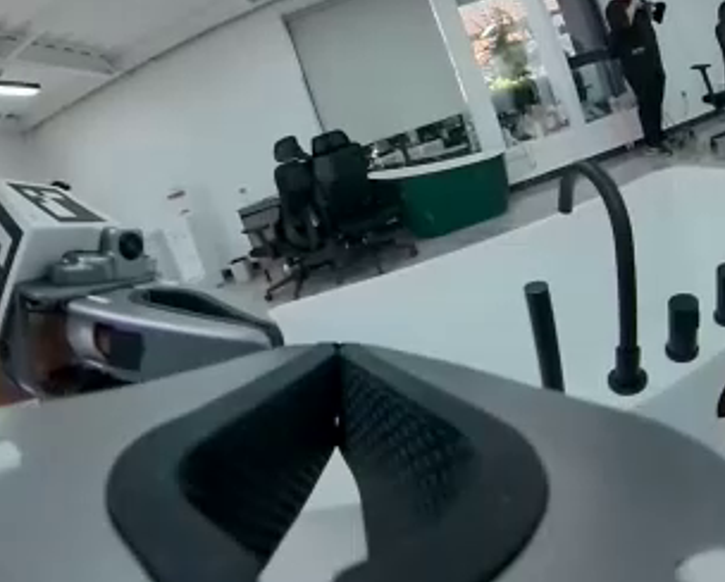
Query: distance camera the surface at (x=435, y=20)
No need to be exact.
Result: About 114 in.
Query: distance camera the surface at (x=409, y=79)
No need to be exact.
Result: About 125 in.
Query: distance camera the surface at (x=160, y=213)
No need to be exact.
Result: About 151 in.
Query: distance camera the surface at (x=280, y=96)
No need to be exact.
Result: About 127 in.
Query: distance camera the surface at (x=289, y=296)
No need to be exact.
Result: About 110 in.
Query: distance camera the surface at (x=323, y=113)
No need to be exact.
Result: About 134 in.
